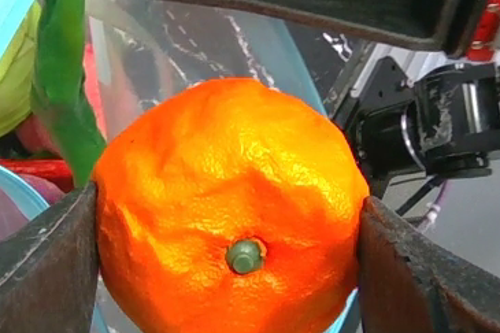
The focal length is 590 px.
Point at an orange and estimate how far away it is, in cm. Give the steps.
Location: (232, 187)
Edges: (96, 229), (359, 215)
Size in pixels = sqrt((359 - 96)^2 + (229 - 215)^2) = 263 px
Actual size ≈ 5.8 cm
Depth = focal length * actual size / size in pixels = 590 * 5.8 / 263 = 13.0 cm
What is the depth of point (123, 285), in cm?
13.1
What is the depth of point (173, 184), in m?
0.12
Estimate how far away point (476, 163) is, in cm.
45.4
